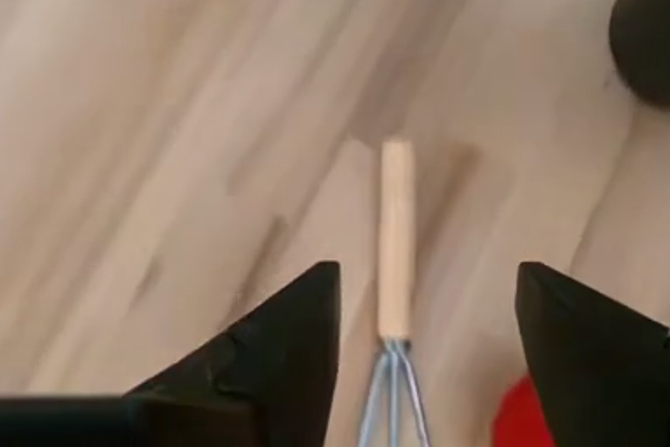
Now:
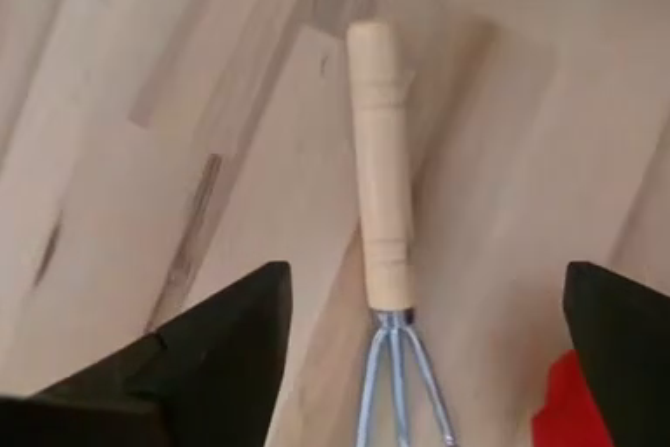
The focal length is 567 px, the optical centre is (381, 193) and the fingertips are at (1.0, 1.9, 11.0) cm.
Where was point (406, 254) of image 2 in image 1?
[409, 297]
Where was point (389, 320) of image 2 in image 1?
[393, 346]
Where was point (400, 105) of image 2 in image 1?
[413, 196]
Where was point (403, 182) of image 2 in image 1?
[411, 248]
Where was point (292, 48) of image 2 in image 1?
[340, 152]
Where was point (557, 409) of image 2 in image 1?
[509, 428]
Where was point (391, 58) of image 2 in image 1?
[411, 164]
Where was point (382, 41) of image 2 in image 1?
[407, 153]
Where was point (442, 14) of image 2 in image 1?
[443, 140]
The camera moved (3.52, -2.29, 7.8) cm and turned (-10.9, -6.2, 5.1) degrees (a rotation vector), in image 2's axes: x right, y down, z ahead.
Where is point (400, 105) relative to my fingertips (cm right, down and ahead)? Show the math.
In image 1: (413, 196)
Lens distortion: small
With the camera's turn undone = (413, 196) rotated by (10.9, 6.2, -5.1) degrees = (472, 81)
Shift in x = 472 − 400 = 72 px
Pixels from centre = 472 − 381 = 91 px
Depth = (focal length × move right − pixels from centre × move ahead) / shift = (567 × 3.52 − 91 × 7.8) / 72 = (1995.84 − 709.8) / 72 = 1286.04 / 72 = 17.9 cm
Right of the camera = (x − centre x) × depth / focal length = (400 − 381) × 17.9 / 567 = 0.6 cm
Down from the camera = (y − centre y) × depth / focal length = (105 − 193) × 17.9 / 567 = -2.8 cm
From the fingertips = (right, down, depth) − fingertips = (0.6, -2.8, 17.9) − (1.0, 1.9, 11.0) = (-0.4, -4.7, 6.9) cm
If I closed now, would that point be between the fingertips? no
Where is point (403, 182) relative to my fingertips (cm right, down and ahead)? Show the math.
In image 1: (411, 248)
Lens distortion: small
With the camera's turn undone = (411, 248) rotated by (10.9, 6.2, -5.1) degrees = (473, 134)
Shift in x = 473 − 403 = 70 px
Pixels from centre = 473 − 381 = 92 px
Depth = (focal length × move right − pixels from centre × move ahead) / shift = (567 × 3.52 − 92 × 7.8) / 70 = (1995.84 − 717.6) / 70 = 1278.24 / 70 = 18.3 cm
Right of the camera = (x − centre x) × depth / focal length = (403 − 381) × 18.3 / 567 = 0.7 cm
Down from the camera = (y − centre y) × depth / focal length = (182 − 193) × 18.3 / 567 = -0.4 cm
From the fingertips = (right, down, depth) − fingertips = (0.7, -0.4, 18.3) − (1.0, 1.9, 11.0) = (-0.3, -2.3, 7.3) cm
If I closed now, would that point be between the fingertips? no
